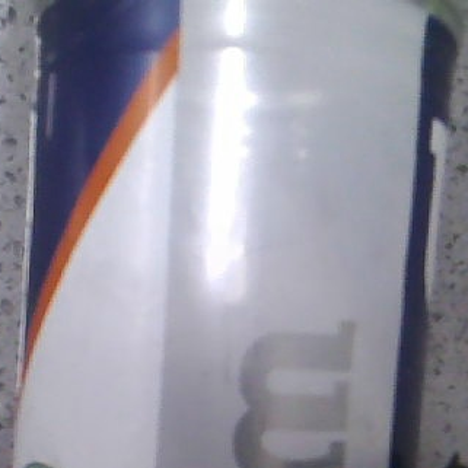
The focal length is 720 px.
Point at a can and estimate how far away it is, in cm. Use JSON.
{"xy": [238, 171], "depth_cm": 8.5}
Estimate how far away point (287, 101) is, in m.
0.085
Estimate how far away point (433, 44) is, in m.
0.094
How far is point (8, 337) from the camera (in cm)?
16.5
